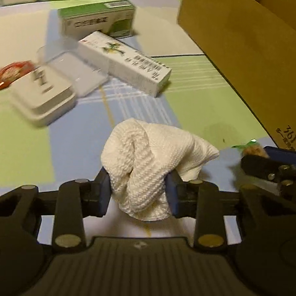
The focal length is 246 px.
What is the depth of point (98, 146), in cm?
24.8
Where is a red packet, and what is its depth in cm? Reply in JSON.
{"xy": [9, 74], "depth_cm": 28.2}
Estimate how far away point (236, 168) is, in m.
0.253
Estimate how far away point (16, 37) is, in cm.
35.5
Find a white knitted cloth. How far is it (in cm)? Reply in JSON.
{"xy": [151, 162], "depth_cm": 13.8}
